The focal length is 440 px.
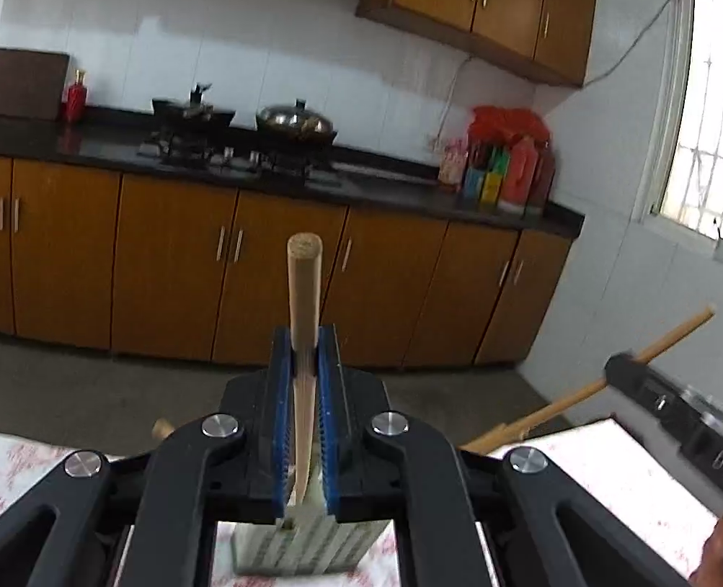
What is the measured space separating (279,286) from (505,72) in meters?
1.629

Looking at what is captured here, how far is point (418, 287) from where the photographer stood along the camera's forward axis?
1.722 m

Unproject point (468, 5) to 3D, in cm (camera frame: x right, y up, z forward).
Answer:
(46.8, 112.4, 147.5)

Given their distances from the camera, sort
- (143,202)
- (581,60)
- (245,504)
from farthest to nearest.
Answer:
(581,60), (143,202), (245,504)

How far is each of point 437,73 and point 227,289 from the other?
1409 millimetres

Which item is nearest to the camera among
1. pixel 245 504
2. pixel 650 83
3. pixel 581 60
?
pixel 245 504

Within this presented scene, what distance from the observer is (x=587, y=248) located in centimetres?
187.3

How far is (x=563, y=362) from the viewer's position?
6.448ft

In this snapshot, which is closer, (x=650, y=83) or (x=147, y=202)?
(x=147, y=202)

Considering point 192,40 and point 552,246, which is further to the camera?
point 552,246

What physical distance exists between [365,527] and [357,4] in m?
1.961

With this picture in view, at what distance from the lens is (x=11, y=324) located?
4.013ft

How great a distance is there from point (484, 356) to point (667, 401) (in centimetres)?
194.9

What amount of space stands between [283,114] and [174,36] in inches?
24.32

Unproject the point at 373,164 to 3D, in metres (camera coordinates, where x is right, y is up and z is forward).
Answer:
(0.063, 0.595, 2.008)

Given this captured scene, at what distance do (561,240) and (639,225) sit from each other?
0.398 m

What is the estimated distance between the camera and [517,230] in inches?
69.99

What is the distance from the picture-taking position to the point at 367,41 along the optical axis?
5.750 ft

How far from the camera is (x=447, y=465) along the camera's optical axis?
75 millimetres

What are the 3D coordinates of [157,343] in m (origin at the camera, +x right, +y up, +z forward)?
(-0.715, -0.197, 1.460)

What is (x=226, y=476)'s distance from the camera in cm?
7.3

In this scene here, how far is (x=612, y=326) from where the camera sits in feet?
5.665

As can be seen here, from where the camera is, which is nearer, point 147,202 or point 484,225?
point 147,202
